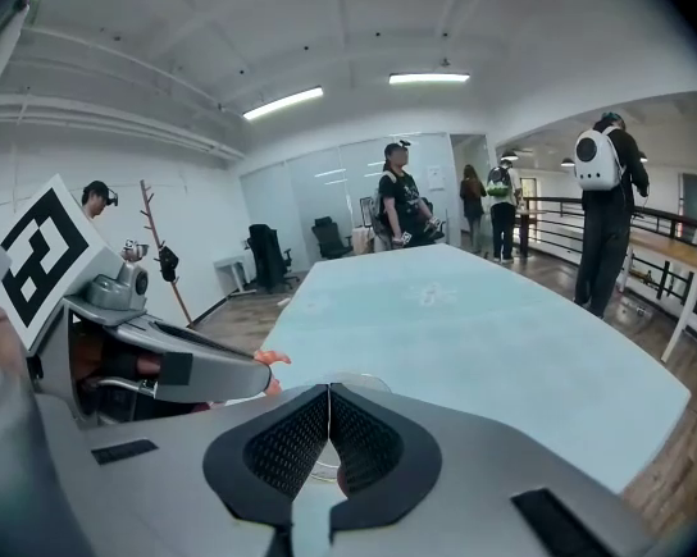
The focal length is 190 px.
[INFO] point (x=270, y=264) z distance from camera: 269.1 centimeters
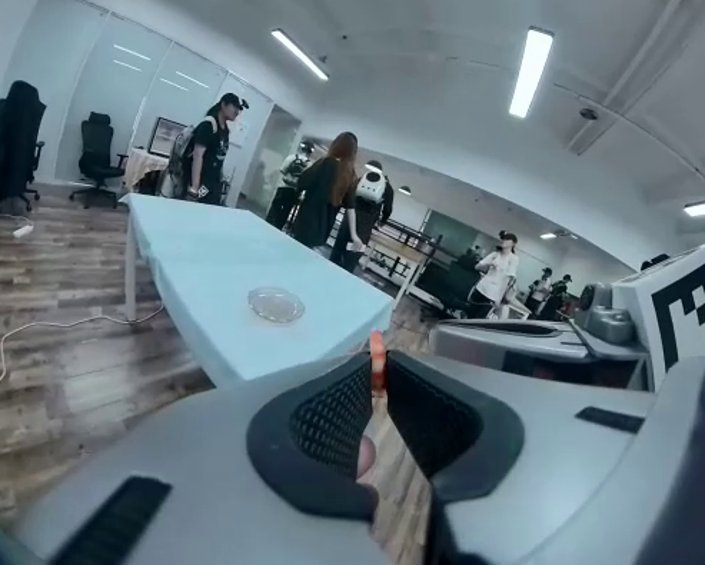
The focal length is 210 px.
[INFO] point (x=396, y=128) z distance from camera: 314.0 centimeters
